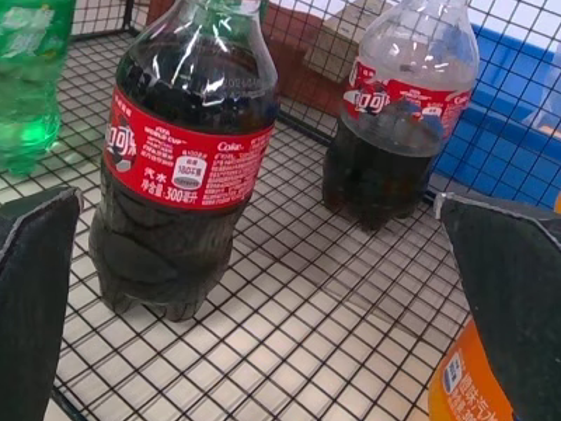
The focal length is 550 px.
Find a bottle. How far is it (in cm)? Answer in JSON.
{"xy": [194, 97], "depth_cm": 19.2}
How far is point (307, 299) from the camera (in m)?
0.273
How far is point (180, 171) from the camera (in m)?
0.199
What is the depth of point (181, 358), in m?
0.228
